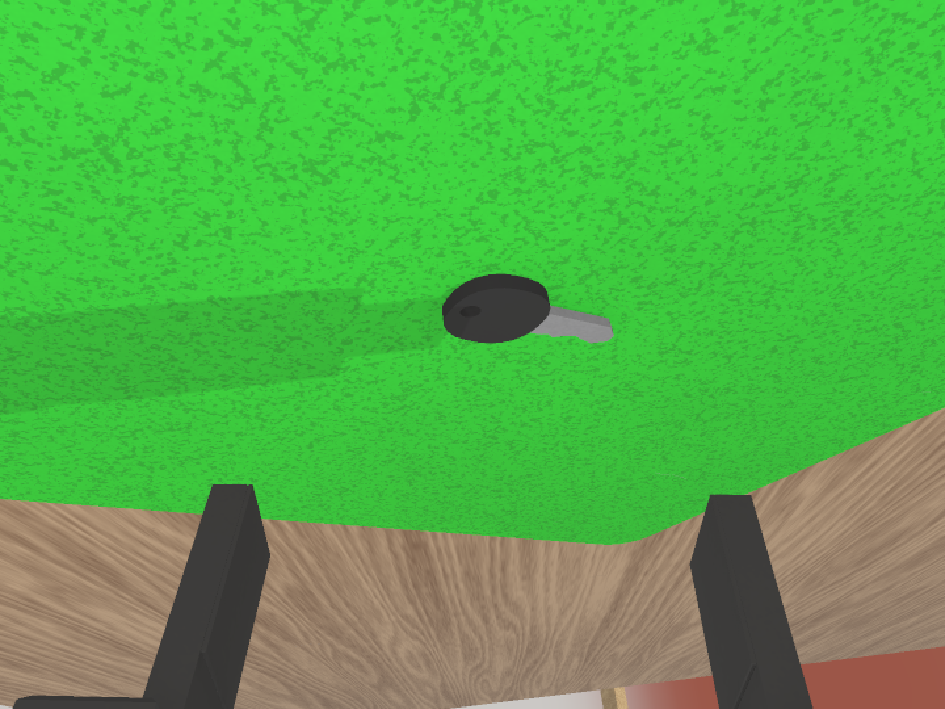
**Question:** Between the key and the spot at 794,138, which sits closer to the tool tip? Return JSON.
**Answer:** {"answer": "key"}

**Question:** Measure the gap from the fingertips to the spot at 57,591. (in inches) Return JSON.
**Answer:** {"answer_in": 9.4}

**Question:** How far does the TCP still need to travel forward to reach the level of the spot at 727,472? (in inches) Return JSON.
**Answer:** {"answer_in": 4.0}

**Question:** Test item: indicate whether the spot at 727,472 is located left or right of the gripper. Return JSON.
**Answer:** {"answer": "right"}

